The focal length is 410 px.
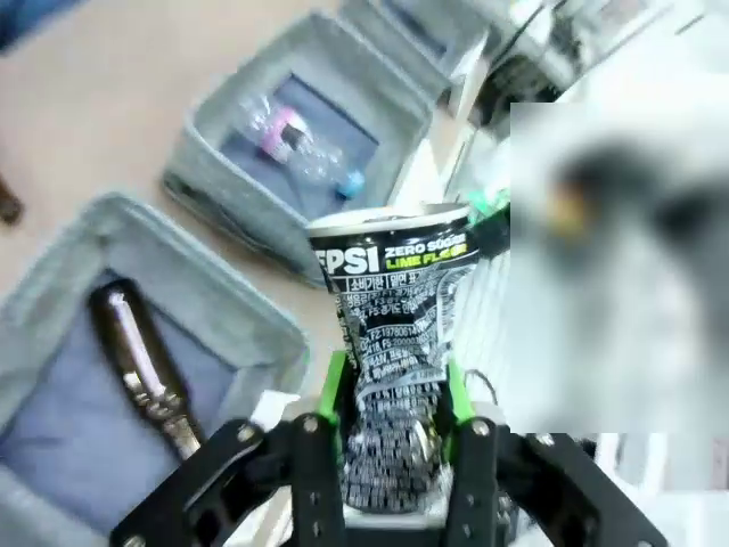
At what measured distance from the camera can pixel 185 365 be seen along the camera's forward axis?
13.71 inches

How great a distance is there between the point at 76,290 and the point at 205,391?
0.491 ft

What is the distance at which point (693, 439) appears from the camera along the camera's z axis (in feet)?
2.394

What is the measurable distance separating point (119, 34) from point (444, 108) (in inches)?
20.95

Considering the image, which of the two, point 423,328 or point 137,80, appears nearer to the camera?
point 423,328

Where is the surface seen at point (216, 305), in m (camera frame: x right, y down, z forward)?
(-0.131, 0.023, 0.353)

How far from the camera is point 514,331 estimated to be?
0.783 m

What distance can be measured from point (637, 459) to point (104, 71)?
116.0 cm

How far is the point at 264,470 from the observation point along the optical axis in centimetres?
10.3

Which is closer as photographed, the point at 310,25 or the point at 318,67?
the point at 310,25

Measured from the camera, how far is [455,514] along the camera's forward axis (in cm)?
7.9

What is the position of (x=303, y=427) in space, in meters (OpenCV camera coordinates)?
(-0.017, 0.041, 0.109)

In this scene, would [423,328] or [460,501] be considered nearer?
[460,501]

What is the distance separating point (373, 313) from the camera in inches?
4.53

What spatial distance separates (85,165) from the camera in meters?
0.356

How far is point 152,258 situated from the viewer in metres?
0.335

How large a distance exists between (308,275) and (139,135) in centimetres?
25.1

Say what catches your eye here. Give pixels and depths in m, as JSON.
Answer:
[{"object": "dark can", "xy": [393, 291], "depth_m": 0.112}]
